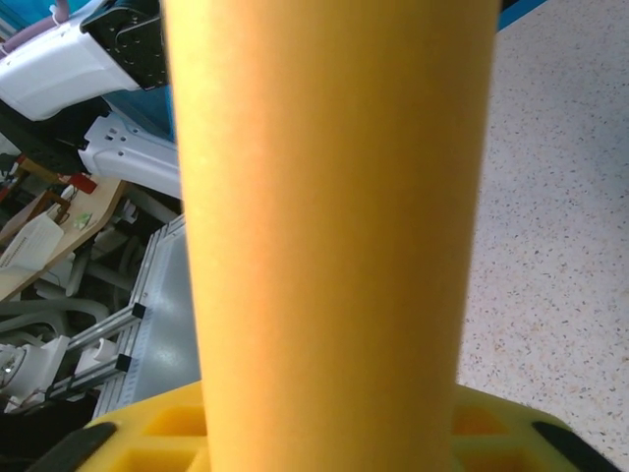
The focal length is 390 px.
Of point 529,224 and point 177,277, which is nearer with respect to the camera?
point 529,224

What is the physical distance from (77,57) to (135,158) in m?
0.143

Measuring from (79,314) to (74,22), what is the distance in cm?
201.7

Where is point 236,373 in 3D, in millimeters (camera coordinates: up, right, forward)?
(-17, -10, 49)

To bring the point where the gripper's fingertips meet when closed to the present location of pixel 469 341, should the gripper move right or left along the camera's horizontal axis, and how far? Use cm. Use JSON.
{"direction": "right", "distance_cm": 14.5}

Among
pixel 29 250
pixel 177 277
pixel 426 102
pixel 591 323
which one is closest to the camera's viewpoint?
pixel 426 102

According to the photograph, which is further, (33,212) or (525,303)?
(33,212)

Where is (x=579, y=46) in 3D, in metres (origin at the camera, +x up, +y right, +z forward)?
(0.237, 0.323, 0.467)

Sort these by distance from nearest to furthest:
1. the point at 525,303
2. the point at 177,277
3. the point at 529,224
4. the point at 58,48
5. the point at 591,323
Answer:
the point at 58,48 → the point at 591,323 → the point at 525,303 → the point at 529,224 → the point at 177,277

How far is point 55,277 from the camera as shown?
1.875 metres

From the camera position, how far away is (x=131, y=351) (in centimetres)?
77.5

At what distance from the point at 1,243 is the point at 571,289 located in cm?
254.2

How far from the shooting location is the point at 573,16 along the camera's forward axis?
0.498 meters

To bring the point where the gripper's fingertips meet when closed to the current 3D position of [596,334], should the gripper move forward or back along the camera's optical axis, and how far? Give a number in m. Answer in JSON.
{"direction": "forward", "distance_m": 0.212}

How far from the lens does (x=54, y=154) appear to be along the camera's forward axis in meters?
0.406

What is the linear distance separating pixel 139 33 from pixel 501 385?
0.387 meters

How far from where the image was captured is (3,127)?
0.387 metres

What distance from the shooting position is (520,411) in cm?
6.5

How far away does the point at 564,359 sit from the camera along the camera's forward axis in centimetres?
31.0

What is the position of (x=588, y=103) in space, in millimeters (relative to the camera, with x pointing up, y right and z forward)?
(150, 299, 418)

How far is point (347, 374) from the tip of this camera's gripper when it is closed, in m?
0.049

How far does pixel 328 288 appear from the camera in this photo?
4.5 cm

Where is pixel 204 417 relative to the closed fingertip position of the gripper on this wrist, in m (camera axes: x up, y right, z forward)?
(0.003, -0.021, -0.024)

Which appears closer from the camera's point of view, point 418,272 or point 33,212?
point 418,272

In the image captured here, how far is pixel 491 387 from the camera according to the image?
1.091ft

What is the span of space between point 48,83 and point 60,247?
64.38 inches

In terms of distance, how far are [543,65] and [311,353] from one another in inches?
22.75
